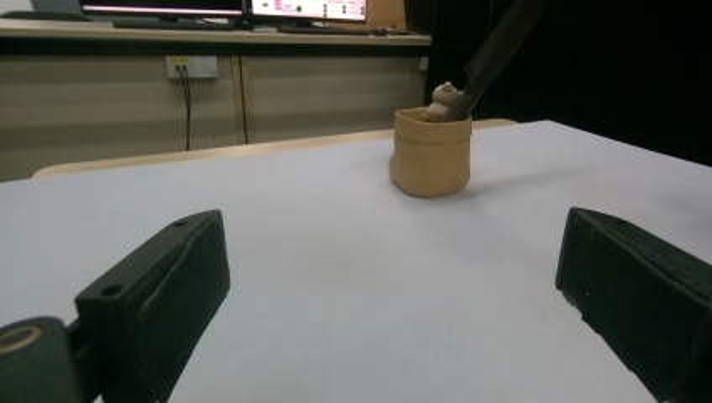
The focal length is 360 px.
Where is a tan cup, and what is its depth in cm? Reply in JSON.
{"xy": [429, 165], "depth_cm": 34.7}
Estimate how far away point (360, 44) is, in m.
1.575
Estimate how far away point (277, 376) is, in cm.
17.8
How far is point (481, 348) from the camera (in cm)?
20.0
